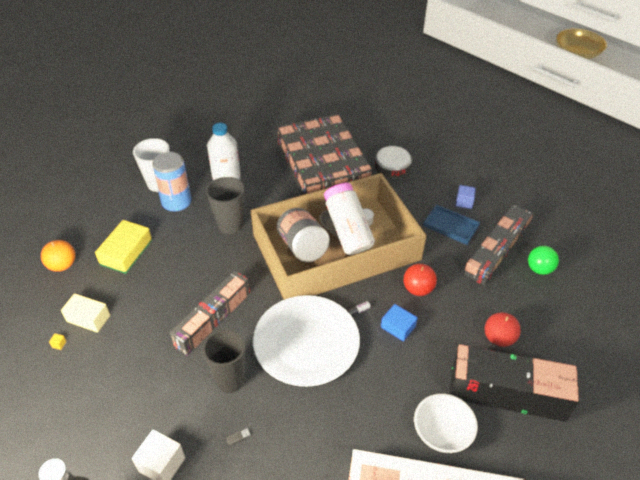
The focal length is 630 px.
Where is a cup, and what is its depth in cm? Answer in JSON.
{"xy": [227, 210], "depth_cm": 128.4}
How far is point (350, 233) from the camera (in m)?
1.206
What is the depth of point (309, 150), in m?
1.441
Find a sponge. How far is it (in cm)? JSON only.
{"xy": [124, 246], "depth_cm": 127.2}
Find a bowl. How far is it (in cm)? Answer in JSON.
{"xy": [445, 423], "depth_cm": 105.7}
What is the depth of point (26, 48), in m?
1.842
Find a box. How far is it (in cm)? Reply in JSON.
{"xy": [498, 244], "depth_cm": 128.4}
